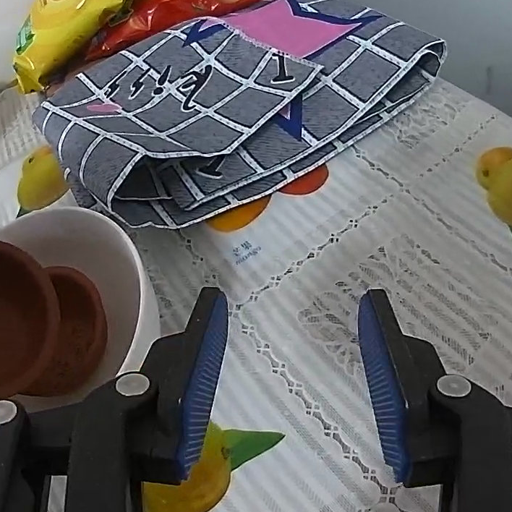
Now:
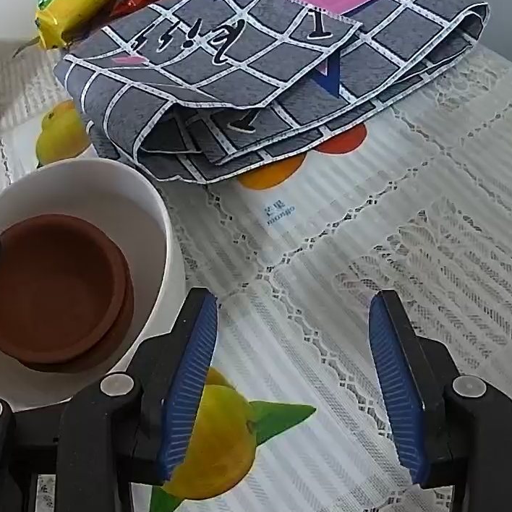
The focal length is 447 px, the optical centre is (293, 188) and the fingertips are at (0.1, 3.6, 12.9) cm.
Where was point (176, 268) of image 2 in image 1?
[150, 307]
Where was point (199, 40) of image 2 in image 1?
[168, 86]
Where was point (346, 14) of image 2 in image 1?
[308, 56]
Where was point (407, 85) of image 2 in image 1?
[367, 125]
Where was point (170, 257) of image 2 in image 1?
[144, 298]
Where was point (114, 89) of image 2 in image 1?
[88, 139]
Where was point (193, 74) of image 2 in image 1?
[163, 121]
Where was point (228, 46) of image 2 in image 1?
[196, 92]
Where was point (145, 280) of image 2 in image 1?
[119, 321]
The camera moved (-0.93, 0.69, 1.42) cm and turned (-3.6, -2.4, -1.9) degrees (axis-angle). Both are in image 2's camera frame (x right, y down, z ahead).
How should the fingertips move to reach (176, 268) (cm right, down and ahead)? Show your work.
Match in image 1: (150, 307)
Lens distortion: too large to triangulate
Estimated depth ~ 16.0 cm
Right of the camera ~ -4.4 cm
Down from the camera ~ 3.0 cm
From the fingertips = (right, down, depth) - fingertips = (-4.4, 3.0, 16.0) - (0.1, 3.6, 12.9) = (-4.5, -0.6, 3.1) cm
Between the fingers? no
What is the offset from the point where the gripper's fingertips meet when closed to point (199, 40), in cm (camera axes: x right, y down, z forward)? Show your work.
Match in image 1: (168, 86)
Lens distortion: too large to triangulate
Estimated depth ~ 29.1 cm
Right of the camera ~ -6.5 cm
Down from the camera ~ -10.2 cm
From the fingertips = (right, down, depth) - fingertips = (-6.5, -10.2, 29.1) - (0.1, 3.6, 12.9) = (-6.6, -13.8, 16.2) cm
Between the fingers? no
